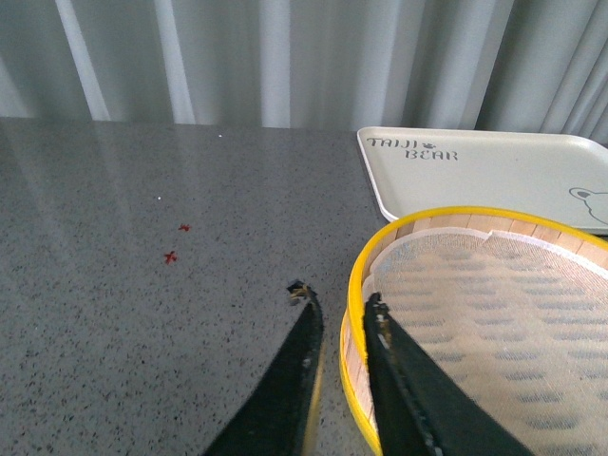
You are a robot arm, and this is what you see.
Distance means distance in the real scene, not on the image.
Now find how far pixel [390, 305] is from pixel [314, 103].
Answer: approximately 0.45 m
Give me the range from the camera to pixel [390, 305].
Answer: approximately 0.27 m
What's the straight distance from pixel [397, 264] over to pixel [496, 48]?
Answer: approximately 0.45 m
Camera-wise, pixel [397, 264] or pixel [496, 48], which is closer?
Answer: pixel [397, 264]
Less than 0.24 m between the lens and pixel [26, 216]? (yes/no)
Answer: no
Estimate how far from the lens pixel [418, 235] is.
Answer: approximately 0.31 m
